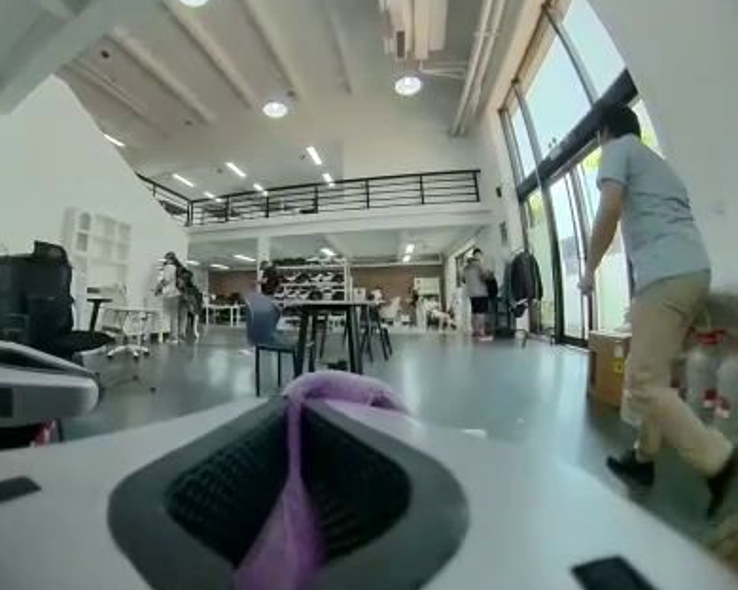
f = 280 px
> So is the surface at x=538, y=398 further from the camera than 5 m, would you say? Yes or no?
No
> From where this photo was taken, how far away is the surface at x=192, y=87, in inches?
Approx. 195.8 in
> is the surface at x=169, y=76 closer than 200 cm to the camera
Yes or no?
No
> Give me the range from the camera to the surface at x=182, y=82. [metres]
Approx. 4.695 m
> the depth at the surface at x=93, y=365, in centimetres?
Approx. 203.3 cm
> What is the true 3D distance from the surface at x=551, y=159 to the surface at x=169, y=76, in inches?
Approx. 303.1 in
